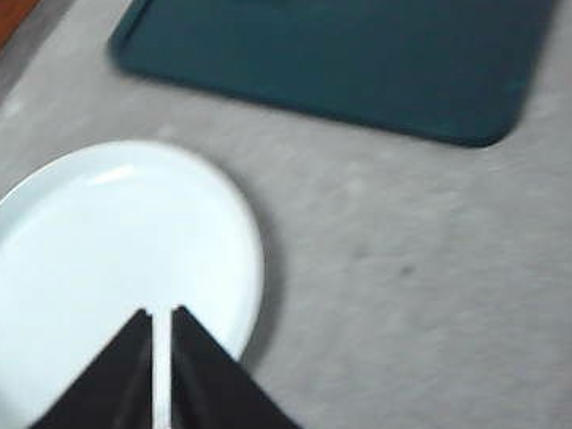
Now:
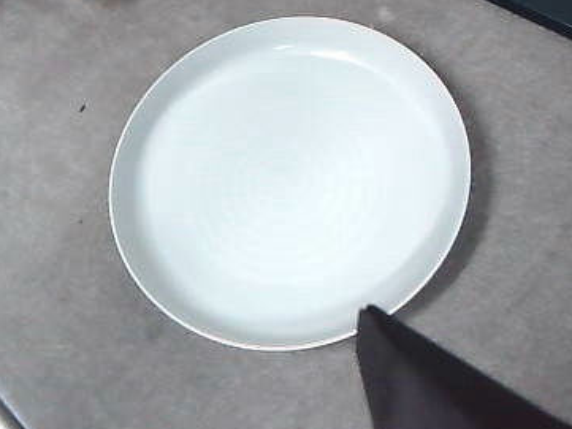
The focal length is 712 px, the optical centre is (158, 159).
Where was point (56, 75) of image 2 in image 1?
out of view
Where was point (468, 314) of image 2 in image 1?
[288, 370]
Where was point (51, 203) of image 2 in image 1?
out of view
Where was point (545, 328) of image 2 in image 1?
[353, 363]
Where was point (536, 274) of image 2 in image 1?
[334, 317]
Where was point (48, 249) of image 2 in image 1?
out of view
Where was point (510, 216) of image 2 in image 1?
[302, 273]
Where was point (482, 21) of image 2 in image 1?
[244, 119]
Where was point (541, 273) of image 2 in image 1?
[337, 315]
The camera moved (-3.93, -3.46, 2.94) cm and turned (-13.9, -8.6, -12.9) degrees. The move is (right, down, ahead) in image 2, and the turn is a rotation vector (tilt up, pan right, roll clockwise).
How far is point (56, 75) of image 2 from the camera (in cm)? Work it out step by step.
Same point in image 1: out of view, so can't triangulate
Estimated depth ~ 47.0 cm
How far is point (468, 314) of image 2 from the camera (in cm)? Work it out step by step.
Same point in image 1: (288, 370)
Lens distortion: small
Without the rotation = (288, 370) rotated by (13.9, 8.6, 12.9) degrees = (362, 232)
Shift in x = 362 - 468 = -106 px
Pixels from centre = 362 - 158 = 204 px
Depth = (focal length * move right - pixels from centre * move ahead) / shift = (712 * (-3.93) - 204 * 2.94) / (-106) = (-2798.16 - 599.76) / (-106) = -3397.92 / (-106) = 32.1 cm
